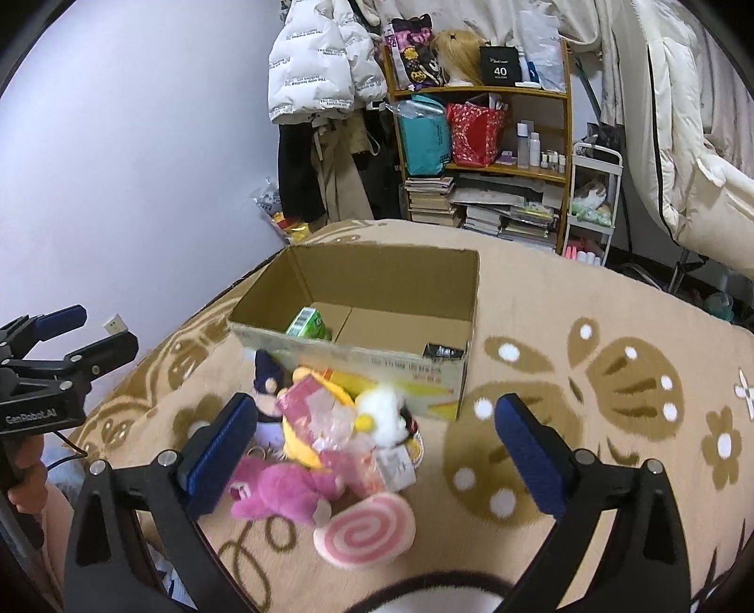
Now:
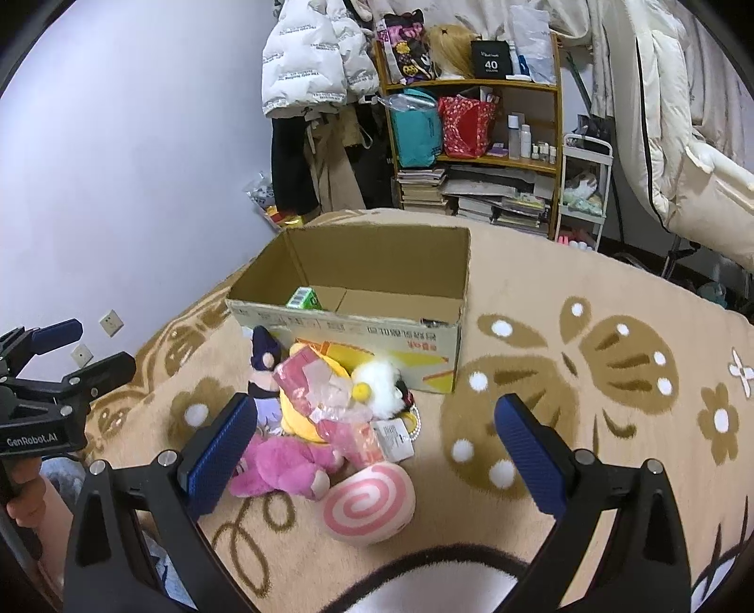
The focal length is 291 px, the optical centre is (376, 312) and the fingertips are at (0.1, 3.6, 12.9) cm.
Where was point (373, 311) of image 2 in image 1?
[377, 343]
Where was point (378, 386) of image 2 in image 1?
[381, 416]
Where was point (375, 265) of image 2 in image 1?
[381, 286]
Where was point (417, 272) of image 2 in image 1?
[424, 294]
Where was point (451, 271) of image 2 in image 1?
[459, 295]
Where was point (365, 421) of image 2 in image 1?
[368, 450]
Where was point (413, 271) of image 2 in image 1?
[420, 293]
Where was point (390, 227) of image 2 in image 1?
[396, 247]
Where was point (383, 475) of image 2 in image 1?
[384, 506]
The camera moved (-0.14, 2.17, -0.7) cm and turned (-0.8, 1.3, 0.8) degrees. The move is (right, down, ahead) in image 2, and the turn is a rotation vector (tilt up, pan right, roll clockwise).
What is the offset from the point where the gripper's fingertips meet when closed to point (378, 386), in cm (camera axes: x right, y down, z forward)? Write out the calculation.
Match in image 1: (381, 416)
Lens distortion: too large to triangulate
Estimated depth ≈ 24.9 cm
Right of the camera ≈ 0.1 cm
Down from the camera ≈ 6.5 cm
Offset = (right, down, depth) − fingertips = (0.1, 6.5, 24.9) − (0.1, 3.6, 12.9) = (0.0, 2.9, 12.0) cm
Between the fingers? no
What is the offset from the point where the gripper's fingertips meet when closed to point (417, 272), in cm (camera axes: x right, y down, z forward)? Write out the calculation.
Match in image 1: (424, 294)
Lens distortion: small
With the camera's turn undone = (424, 294) rotated by (0.8, -1.3, -0.8) degrees = (417, 289)
Parallax in y = 289 − 272 = 17 px
Pixels from centre = 289 − 312 = -23 px
Depth = (focal length × move down − pixels from centre × move ahead) ÷ parallax = (291 × 2.17 − (-23) × (-0.7)) ÷ 17 = (631.47 − 16.1) ÷ 17 = 615.37 ÷ 17 = 36.2 cm
Right of the camera = (x − centre x) × depth ÷ focal length = (417 − 376) × 36.2 ÷ 291 = 5.1 cm
Down from the camera = (y − centre y) × depth ÷ focal length = (272 − 312) × 36.2 ÷ 291 = -5.0 cm
Offset = (right, down, depth) − fingertips = (5.1, -5.0, 36.2) − (0.1, 3.6, 12.9) = (5.0, -8.6, 23.3) cm
Between the fingers? no
